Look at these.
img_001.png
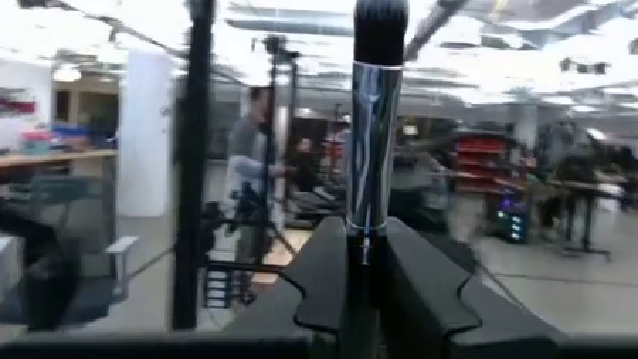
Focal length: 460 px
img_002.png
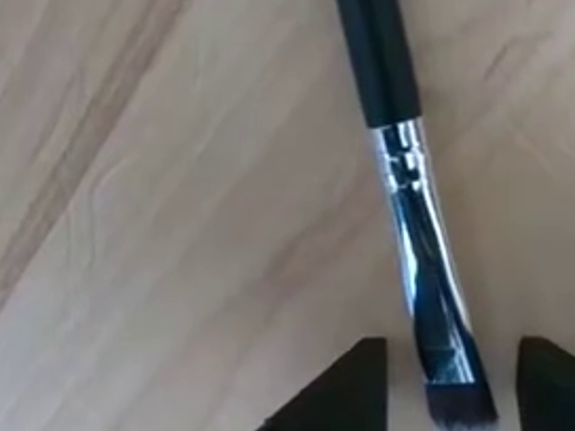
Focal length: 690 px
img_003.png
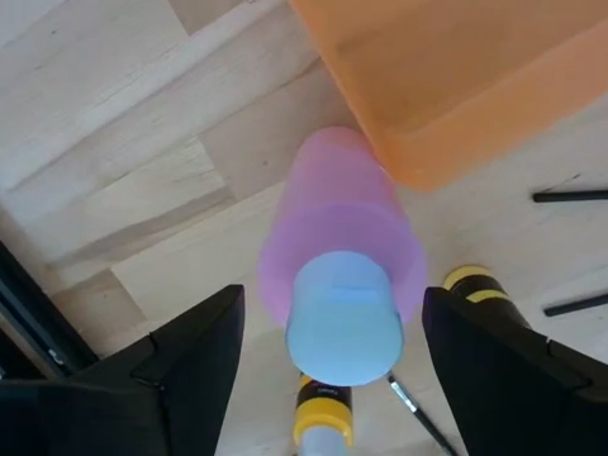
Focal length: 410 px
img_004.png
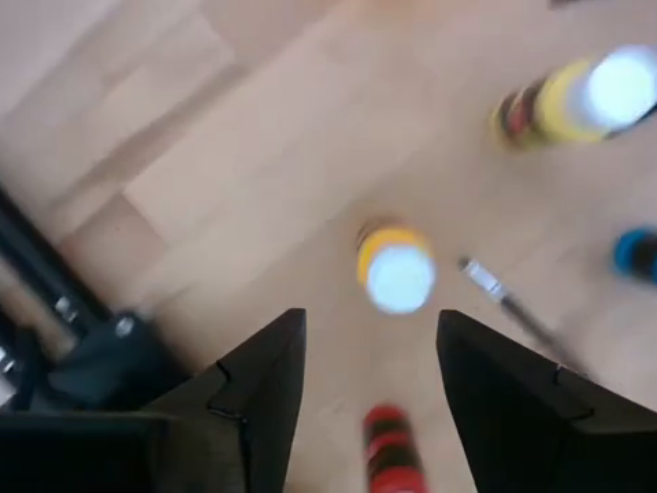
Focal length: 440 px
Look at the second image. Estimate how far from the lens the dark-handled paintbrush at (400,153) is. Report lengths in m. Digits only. 0.09
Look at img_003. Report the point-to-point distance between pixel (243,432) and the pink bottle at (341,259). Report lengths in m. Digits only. 0.28
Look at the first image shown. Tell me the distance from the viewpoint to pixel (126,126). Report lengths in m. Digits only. 5.45
